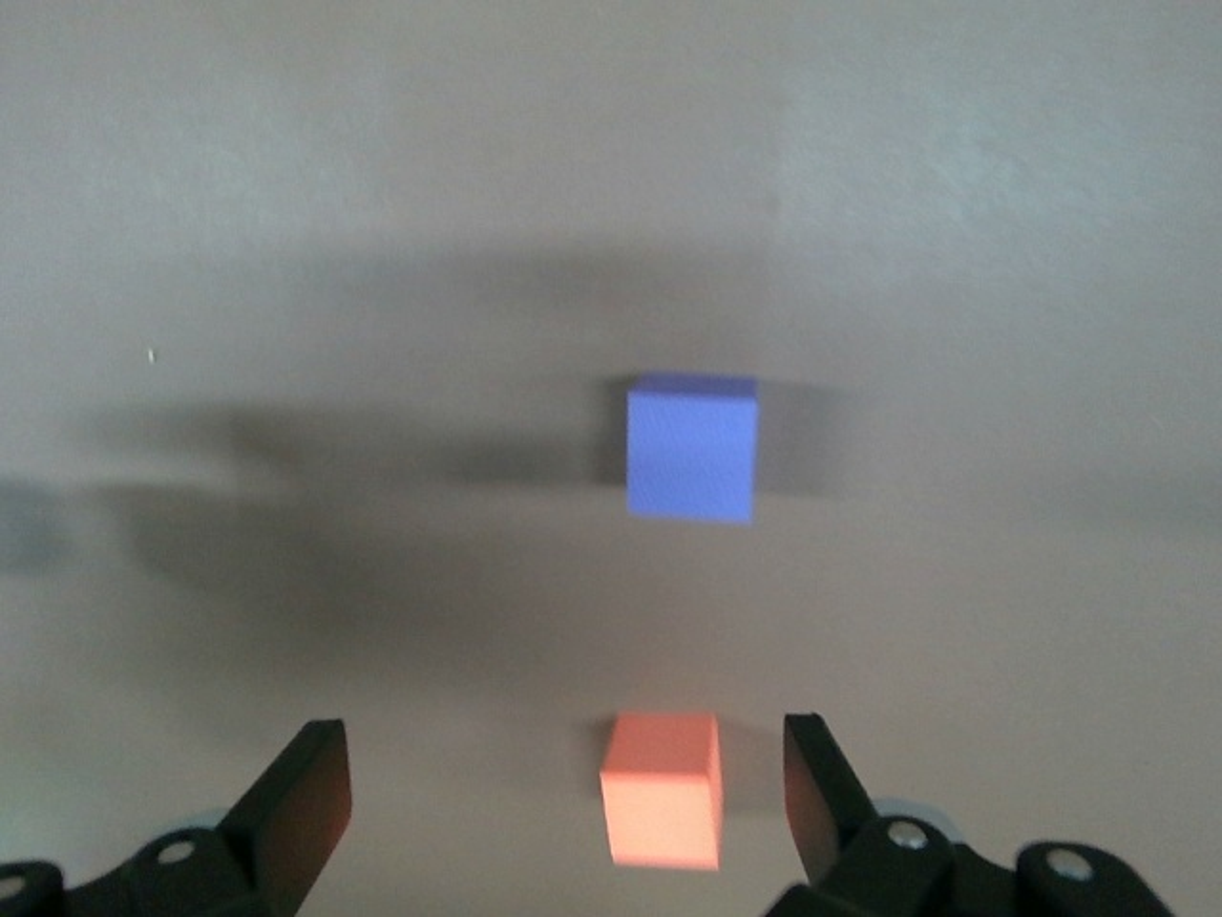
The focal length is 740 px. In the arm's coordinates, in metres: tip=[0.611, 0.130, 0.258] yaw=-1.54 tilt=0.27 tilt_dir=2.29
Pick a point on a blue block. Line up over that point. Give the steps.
Blue block: pixel (694, 425)
Spot straight below the gripper: (674, 470)
Error right in the picture ≈ 0.009 m
Error up in the picture ≈ 0.023 m
Picture right, in the arm's axes = (cos(yaw), sin(yaw)) = (cos(-1.54), sin(-1.54)) = (0.031, -1.000)
Picture up, in the arm's axes = (-sin(yaw), cos(yaw)) = (1.000, 0.031)
Move = error right × picture right + error up × picture up = 0.009 × (0.031, -1.000) + 0.023 × (1.000, 0.031) = (0.023, -0.008) m
New position = tip + move = (0.611, 0.130) + (0.023, -0.008) = (0.634, 0.122) m
Length of the move = √(0.023² + (-0.008)²) = 0.024 m
Lined up before moving (within 0.02 m)? 0.024 ≥ 0.02, so no
